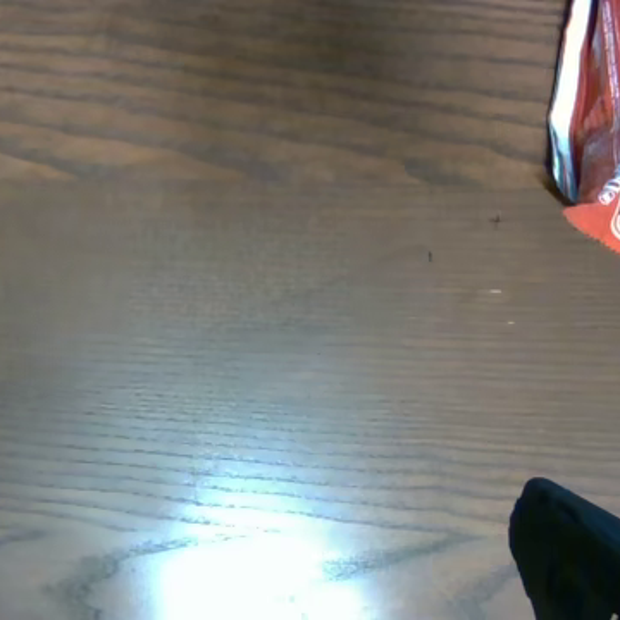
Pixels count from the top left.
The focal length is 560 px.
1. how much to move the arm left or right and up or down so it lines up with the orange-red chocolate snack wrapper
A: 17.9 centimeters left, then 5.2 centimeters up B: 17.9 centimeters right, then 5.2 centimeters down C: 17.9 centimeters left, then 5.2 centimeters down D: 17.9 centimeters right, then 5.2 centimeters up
D
